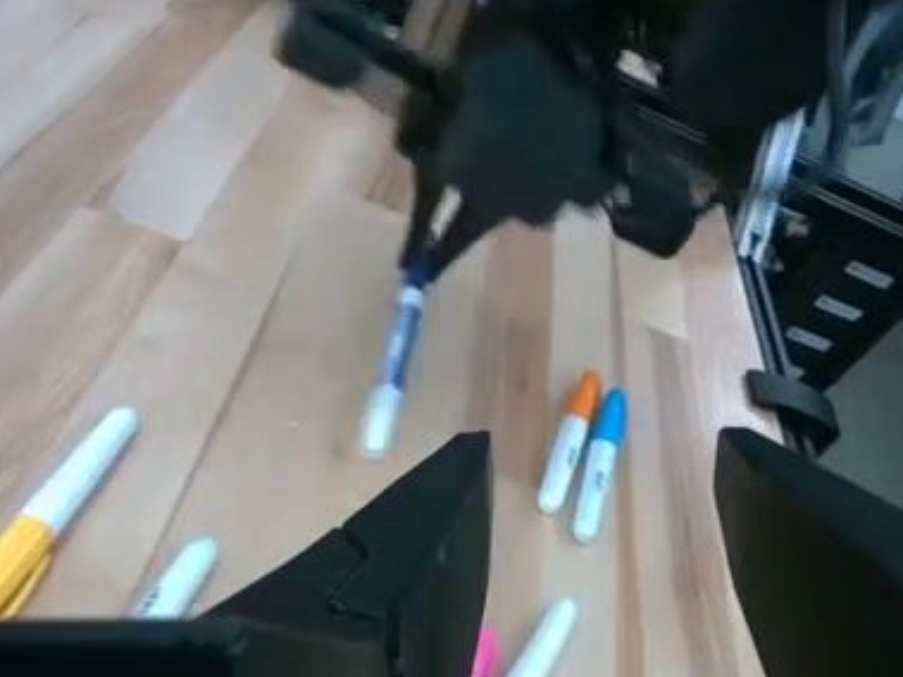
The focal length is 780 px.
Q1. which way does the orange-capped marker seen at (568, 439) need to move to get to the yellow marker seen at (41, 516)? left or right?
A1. left

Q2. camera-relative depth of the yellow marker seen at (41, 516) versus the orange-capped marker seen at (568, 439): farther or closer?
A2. closer

